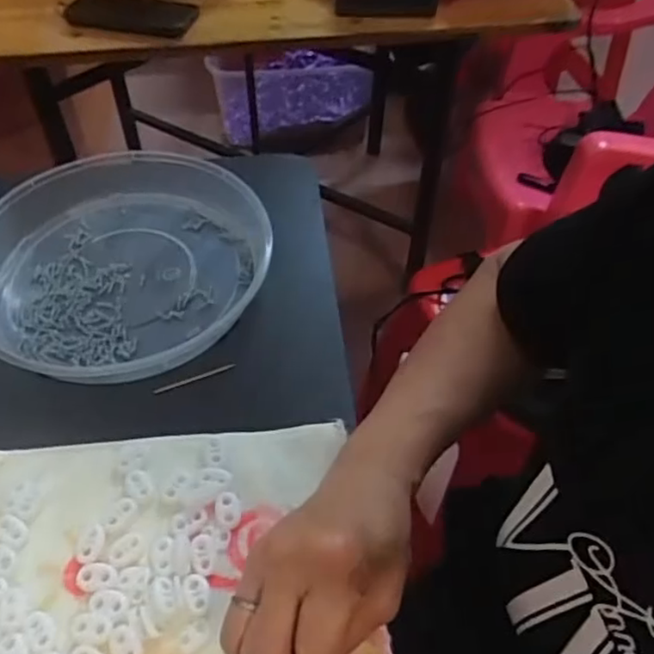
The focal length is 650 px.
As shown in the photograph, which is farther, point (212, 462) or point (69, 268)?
point (69, 268)

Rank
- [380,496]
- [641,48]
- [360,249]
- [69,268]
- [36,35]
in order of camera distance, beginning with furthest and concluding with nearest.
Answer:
[360,249], [641,48], [36,35], [69,268], [380,496]

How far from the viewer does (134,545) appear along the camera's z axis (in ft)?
1.235

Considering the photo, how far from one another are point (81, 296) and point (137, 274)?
4.7 cm

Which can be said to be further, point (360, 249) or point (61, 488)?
point (360, 249)

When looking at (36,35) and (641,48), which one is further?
(641,48)

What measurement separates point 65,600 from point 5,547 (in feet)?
0.159

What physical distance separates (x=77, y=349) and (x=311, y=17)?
58.0cm

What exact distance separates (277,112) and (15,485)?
1.659 meters

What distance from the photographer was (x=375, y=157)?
189.1 centimetres

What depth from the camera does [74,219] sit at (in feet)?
1.818

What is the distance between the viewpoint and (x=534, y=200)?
4.108 feet

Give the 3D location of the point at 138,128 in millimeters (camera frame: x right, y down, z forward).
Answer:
(-510, -536, 1696)

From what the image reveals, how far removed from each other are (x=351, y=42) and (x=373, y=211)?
0.664 metres

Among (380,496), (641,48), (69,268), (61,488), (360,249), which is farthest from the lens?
(360,249)

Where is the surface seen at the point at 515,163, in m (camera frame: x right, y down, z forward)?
(0.418, -0.364, 1.440)

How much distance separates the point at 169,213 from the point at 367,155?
140.5 centimetres

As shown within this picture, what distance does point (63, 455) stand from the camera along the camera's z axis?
41.3cm

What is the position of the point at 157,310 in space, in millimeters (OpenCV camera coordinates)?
(-132, -13, 495)

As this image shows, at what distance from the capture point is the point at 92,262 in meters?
0.523

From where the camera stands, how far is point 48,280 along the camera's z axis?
510 mm

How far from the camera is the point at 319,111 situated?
185.5 cm

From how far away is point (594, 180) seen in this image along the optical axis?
1.101 meters
